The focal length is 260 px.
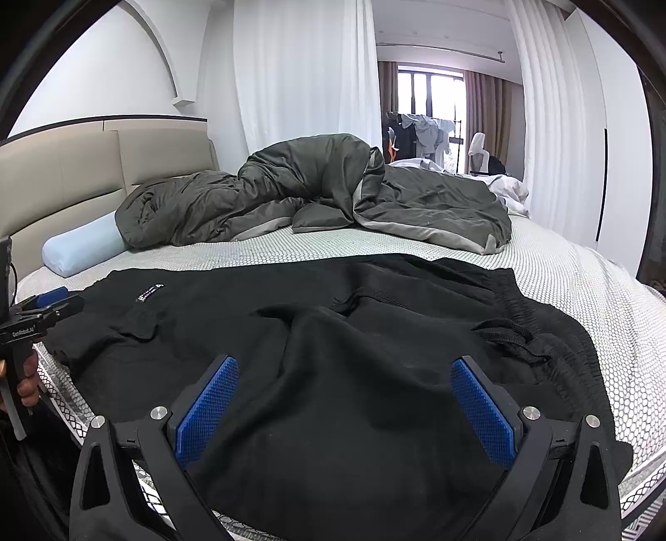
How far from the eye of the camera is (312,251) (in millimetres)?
584

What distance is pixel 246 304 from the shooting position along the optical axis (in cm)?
34.1

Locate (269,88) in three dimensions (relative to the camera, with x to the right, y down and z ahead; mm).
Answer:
(-656, -1763, 1704)

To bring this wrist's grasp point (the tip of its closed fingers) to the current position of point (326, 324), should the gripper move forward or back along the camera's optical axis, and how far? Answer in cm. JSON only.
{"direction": "forward", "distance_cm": 7.1}

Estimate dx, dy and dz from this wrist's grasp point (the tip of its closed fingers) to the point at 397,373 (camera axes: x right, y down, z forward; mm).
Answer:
(34, 20, 25)

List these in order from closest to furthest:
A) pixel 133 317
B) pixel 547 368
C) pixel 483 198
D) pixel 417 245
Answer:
1. pixel 547 368
2. pixel 133 317
3. pixel 417 245
4. pixel 483 198

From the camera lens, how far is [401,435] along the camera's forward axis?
136 mm

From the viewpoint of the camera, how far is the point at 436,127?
3.458 m

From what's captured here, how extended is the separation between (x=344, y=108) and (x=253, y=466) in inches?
90.46

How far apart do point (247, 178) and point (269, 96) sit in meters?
1.639

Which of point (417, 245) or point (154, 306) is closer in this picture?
point (154, 306)

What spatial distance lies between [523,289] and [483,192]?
74.8cm

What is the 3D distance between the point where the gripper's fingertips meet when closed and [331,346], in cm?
5.9

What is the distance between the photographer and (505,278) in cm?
32.9

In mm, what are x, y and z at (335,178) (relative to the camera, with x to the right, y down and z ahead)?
(-24, -373, 831)

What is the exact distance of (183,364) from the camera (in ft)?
0.733

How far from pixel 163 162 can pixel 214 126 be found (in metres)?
0.845

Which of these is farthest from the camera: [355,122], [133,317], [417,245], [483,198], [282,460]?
[355,122]

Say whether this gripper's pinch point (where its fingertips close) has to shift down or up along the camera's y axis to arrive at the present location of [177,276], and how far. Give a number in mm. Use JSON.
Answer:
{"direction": "up", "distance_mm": 54}

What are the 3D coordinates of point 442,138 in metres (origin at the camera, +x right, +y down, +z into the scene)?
(1.731, -2.535, 3.603)

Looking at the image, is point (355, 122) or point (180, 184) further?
point (355, 122)

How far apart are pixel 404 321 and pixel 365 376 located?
0.072 meters

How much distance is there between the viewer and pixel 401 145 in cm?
348.9

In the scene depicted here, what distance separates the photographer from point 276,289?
388mm

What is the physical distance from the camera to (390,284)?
0.322 metres

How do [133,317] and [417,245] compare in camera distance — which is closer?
[133,317]

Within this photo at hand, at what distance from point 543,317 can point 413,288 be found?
6.86 inches
